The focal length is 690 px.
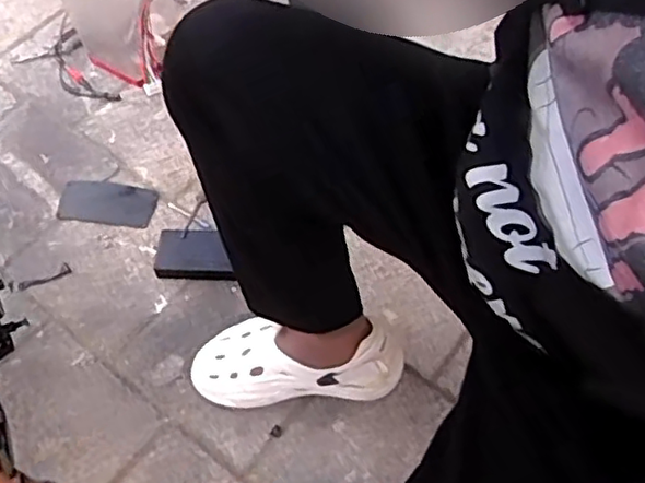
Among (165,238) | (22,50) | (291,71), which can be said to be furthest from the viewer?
(22,50)

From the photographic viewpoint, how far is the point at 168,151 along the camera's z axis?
46.48 inches

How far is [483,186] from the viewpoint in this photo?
436mm

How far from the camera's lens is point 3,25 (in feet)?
4.447

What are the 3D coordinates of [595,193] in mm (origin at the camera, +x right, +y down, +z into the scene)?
(119, -21, 301)

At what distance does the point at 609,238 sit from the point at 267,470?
70.9cm

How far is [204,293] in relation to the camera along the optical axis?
1.036 metres

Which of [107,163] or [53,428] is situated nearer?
[53,428]

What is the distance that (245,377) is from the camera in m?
0.890

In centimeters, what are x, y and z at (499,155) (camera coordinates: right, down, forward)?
(11.0, -5.4, 42.9)

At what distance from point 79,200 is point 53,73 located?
30.4 centimetres

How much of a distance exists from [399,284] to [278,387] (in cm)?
24.9

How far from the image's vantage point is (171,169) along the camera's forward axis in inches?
45.63

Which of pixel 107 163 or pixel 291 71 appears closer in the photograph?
pixel 291 71

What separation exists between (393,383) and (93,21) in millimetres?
896

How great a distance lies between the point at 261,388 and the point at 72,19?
82.4 cm

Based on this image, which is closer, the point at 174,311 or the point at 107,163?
the point at 174,311

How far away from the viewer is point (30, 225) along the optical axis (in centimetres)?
111.3

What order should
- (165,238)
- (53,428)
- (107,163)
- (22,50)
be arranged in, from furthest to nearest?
(22,50) > (107,163) > (165,238) > (53,428)

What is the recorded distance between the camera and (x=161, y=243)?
1049 millimetres

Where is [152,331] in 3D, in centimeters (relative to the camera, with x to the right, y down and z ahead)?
(-25.0, 13.3, 101.1)

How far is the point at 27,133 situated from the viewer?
1.212 metres

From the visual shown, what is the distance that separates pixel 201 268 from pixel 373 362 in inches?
12.89
